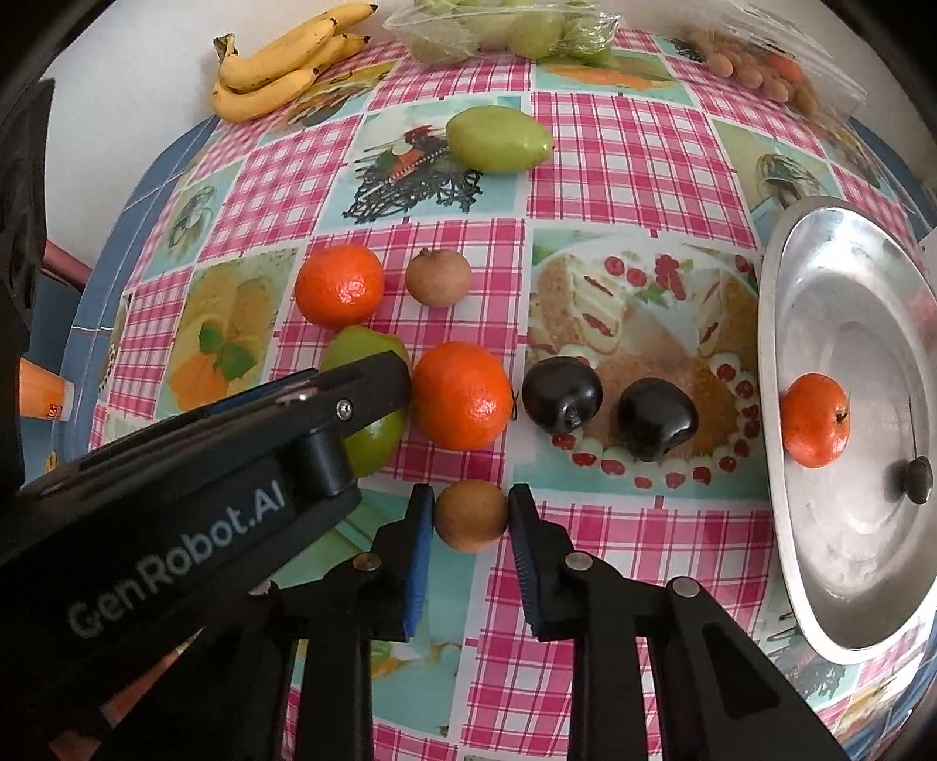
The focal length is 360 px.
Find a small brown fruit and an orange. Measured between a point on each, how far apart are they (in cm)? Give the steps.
Small brown fruit: at (469, 516), depth: about 11.2 cm
Orange: at (460, 389), depth: about 11.3 cm
Gap in the image plane: about 4.1 cm
Depth gap = 11.3 - 11.2 = 0.1 cm
Straight-line distance = sqrt(gap in the image plane^2 + depth gap^2) = sqrt(4.1^2 + 0.1^2) = 4.1 cm
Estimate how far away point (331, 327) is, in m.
0.144
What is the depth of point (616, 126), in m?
0.156
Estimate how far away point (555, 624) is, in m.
0.064
